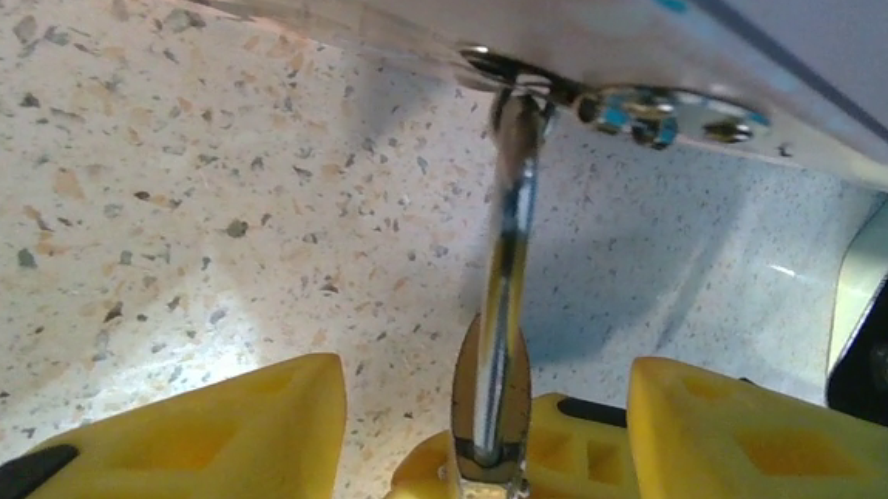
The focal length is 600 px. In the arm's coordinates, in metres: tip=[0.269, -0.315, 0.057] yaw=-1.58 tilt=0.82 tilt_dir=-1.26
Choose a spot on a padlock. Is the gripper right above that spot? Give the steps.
Padlock: at (493, 416)
Going straight down, the gripper lands at: (331, 297)
Gap right in the picture ≈ 0.001 m
Gap up in the picture ≈ -0.005 m
Picture right, in the arm's axes = (cos(yaw), sin(yaw)) = (cos(-1.58), sin(-1.58)) = (-0.009, -1.000)
Picture up, in the arm's axes = (-sin(yaw), cos(yaw)) = (1.000, -0.009)
Move = gap right × picture right + gap up × picture up = 0.001 × (-0.009, -1.000) + (-0.005) × (1.000, -0.009) = (-0.005, -0.001) m
Target = tip + move = (0.269, -0.315) + (-0.005, -0.001) = (0.264, -0.316) m
Length of the move = √((-0.005)² + (-0.001)²) = 0.005 m
Lined up (within 0.02 m)? 0.005 < 0.02, so yes
